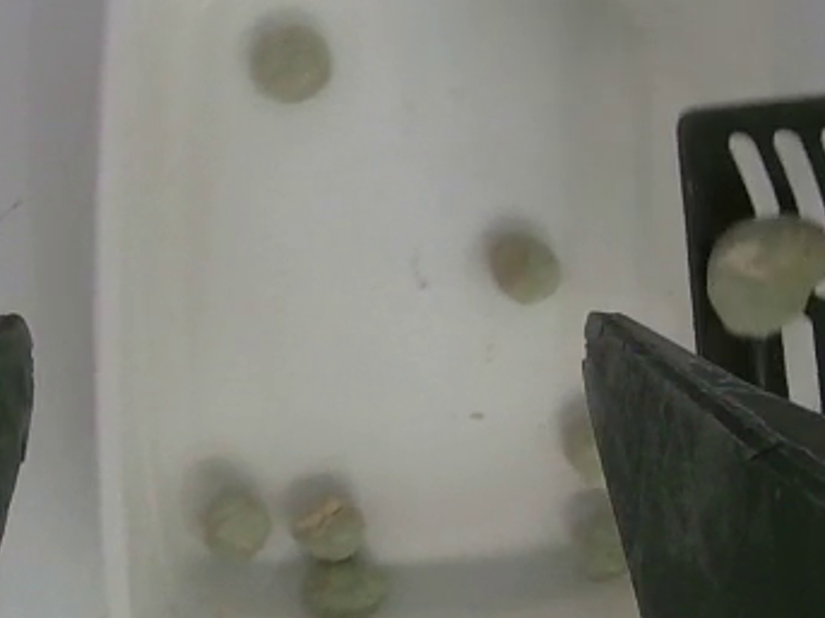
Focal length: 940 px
### Is the litter box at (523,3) beyond where the jaws end up after a 10 cm advance along their pointing direction? Return a boolean.
true

### Where does the litter box sit, left or right, with respect to the gripper?
right

